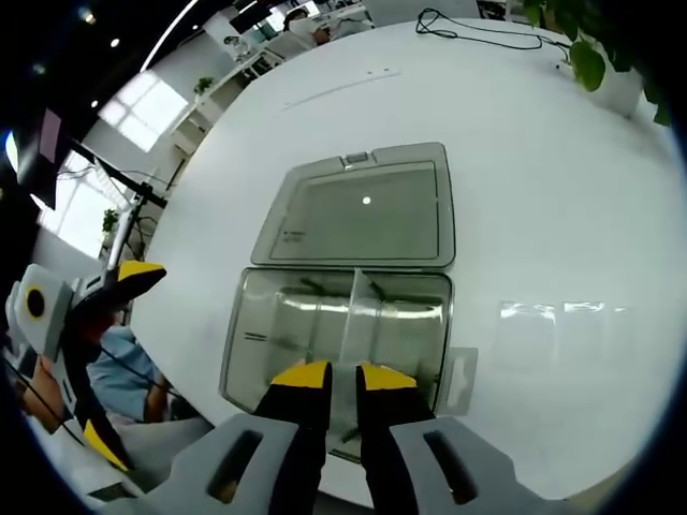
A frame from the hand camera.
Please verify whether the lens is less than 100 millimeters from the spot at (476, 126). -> no
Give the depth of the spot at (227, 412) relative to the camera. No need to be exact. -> 19 centimeters
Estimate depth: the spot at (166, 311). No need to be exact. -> 33 centimeters
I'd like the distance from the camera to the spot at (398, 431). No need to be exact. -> 6 centimeters
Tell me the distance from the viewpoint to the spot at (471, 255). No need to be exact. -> 15 centimeters
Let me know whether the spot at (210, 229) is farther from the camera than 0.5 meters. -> no
